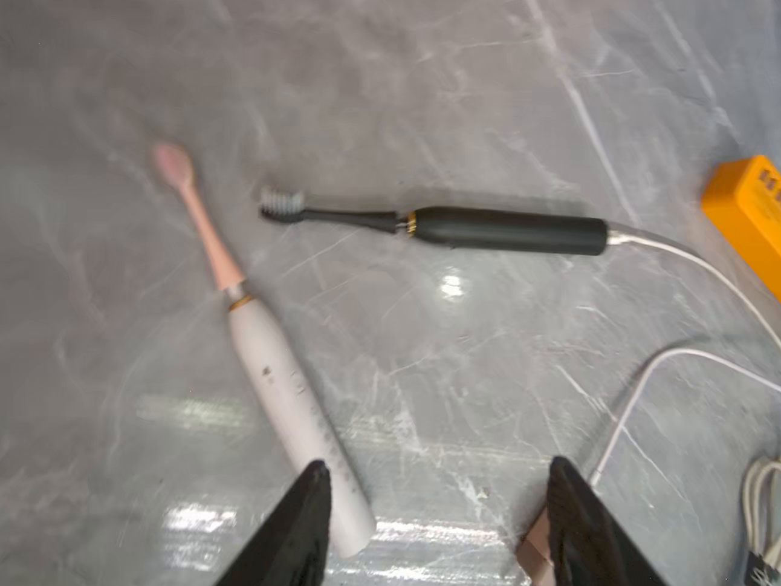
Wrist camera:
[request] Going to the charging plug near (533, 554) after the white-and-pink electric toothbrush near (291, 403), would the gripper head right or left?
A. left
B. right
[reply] B. right
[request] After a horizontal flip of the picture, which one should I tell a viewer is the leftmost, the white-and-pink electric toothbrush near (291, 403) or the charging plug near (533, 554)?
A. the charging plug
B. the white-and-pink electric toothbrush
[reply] A. the charging plug
